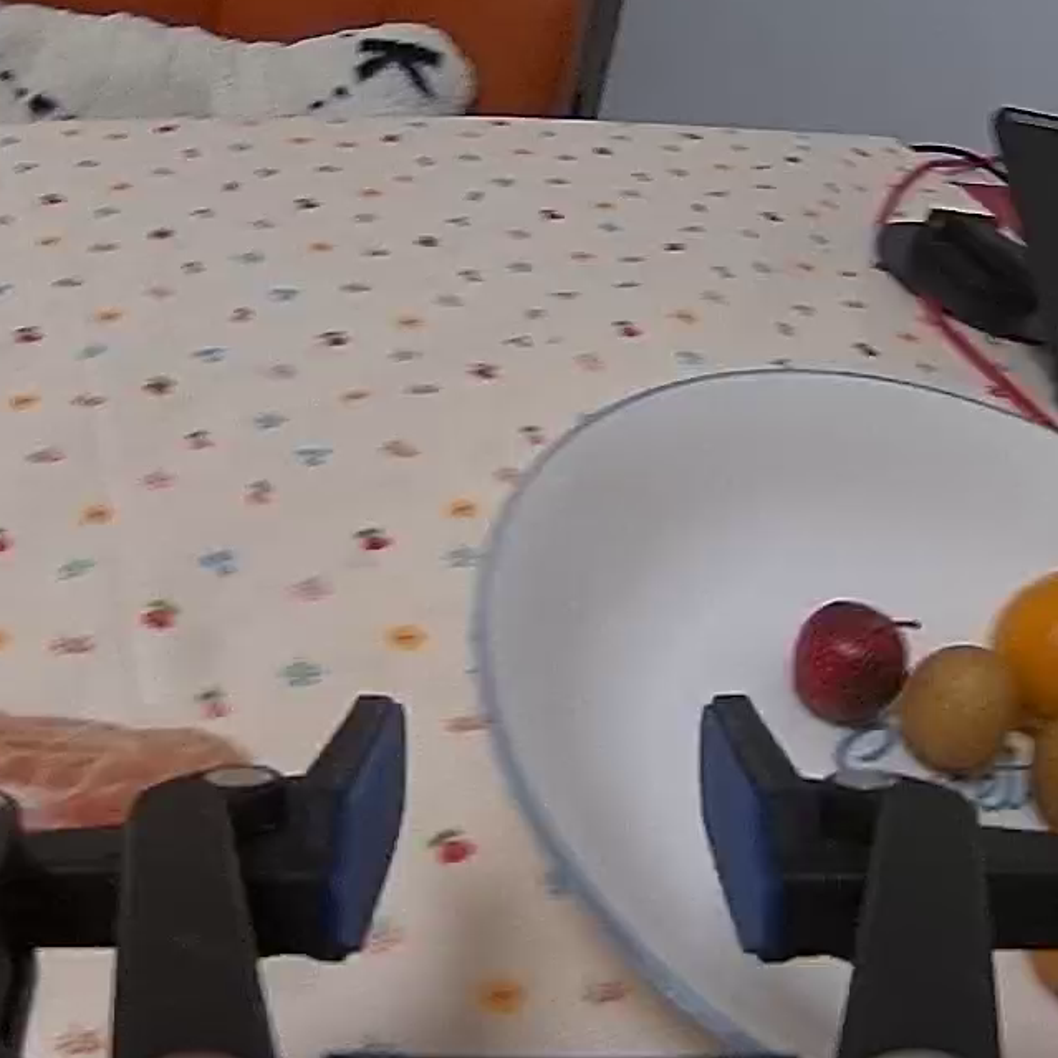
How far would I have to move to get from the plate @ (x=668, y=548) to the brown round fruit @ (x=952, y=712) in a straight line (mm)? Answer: 72 mm
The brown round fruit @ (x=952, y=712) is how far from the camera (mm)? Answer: 235 mm
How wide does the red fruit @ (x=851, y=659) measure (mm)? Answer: 24 mm
